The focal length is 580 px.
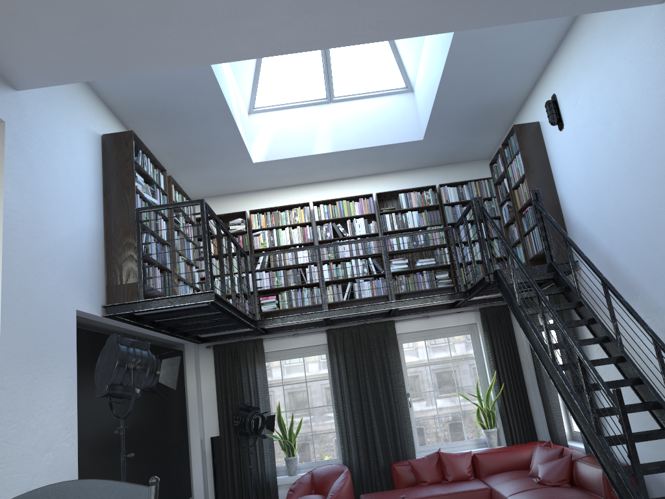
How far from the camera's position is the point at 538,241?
6.23 m

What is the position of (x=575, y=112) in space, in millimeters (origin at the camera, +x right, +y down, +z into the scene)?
(2334, -1097, 5522)

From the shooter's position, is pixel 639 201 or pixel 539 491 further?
pixel 539 491

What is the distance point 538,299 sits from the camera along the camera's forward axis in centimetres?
477

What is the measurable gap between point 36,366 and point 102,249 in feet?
4.94

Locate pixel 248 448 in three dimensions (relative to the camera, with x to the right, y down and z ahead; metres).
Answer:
(-1.00, 2.65, 6.86)

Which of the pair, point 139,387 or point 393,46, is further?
point 393,46

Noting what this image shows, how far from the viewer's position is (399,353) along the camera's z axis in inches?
304

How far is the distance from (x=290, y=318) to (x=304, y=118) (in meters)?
2.62

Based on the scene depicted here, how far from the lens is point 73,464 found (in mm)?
4019

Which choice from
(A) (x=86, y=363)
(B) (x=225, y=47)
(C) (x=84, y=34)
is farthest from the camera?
(A) (x=86, y=363)

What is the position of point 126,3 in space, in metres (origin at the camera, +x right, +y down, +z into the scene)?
(-1.17, -1.27, 3.27)

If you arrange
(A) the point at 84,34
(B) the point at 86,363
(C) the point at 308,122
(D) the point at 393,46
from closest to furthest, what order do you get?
1. (A) the point at 84,34
2. (B) the point at 86,363
3. (D) the point at 393,46
4. (C) the point at 308,122

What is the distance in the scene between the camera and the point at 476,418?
752 centimetres

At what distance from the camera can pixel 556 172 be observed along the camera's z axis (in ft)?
20.3

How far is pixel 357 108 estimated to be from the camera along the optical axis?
7619mm

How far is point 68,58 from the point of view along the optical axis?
12.1 ft

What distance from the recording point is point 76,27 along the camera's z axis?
3.41 meters

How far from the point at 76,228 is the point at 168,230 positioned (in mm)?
1612

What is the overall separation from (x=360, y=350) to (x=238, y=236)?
2.29 m

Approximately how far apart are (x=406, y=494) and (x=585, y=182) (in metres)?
3.88

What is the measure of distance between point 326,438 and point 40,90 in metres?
5.50

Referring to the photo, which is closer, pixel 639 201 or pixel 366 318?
pixel 639 201
